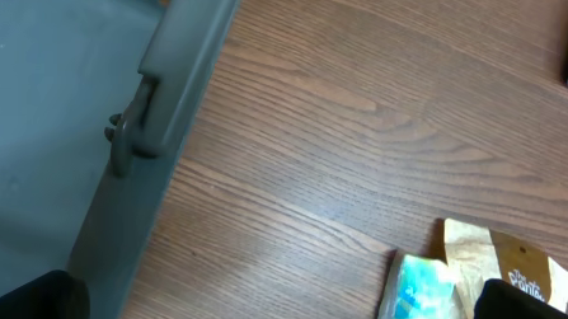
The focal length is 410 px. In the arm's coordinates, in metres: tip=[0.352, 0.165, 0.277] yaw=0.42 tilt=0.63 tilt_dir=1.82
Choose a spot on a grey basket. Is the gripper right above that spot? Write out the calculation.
Grey basket: at (26, 9)
Where the gripper would land: (235, 237)
Error right in the picture: about -0.199 m
Error up in the picture: about 0.204 m
Picture right, in the arm's axes = (cos(yaw), sin(yaw)) = (cos(0.42), sin(0.42)) = (0.913, 0.408)
Picture up, in the arm's axes = (-sin(yaw), cos(yaw)) = (-0.408, 0.913)
Move = error right * picture right + error up * picture up = -0.199 * (0.913, 0.408) + 0.204 * (-0.408, 0.913) = (-0.265, 0.105) m
New position = tip + move = (0.352, 0.165) + (-0.265, 0.105) = (0.087, 0.270) m
Distance to move = sqrt((-0.265)^2 + 0.105^2) = 0.285 m
Lined up (within 0.02 m)? 0.285 >= 0.02, so no
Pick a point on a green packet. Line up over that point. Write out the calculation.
Green packet: at (416, 304)
Where the gripper would land: (235, 237)
Error right in the picture: about 0.152 m
Error up in the picture: about -0.054 m
Picture right, in the arm's axes = (cos(yaw), sin(yaw)) = (cos(0.42), sin(0.42)) = (0.913, 0.408)
Picture up, in the arm's axes = (-sin(yaw), cos(yaw)) = (-0.408, 0.913)
Move = error right * picture right + error up * picture up = 0.152 * (0.913, 0.408) + (-0.054) * (-0.408, 0.913) = (0.161, 0.013) m
New position = tip + move = (0.352, 0.165) + (0.161, 0.013) = (0.513, 0.178) m
Distance to move = sqrt(0.161^2 + 0.013^2) = 0.162 m
Lined up before moving (within 0.02 m)? 0.162 >= 0.02, so no
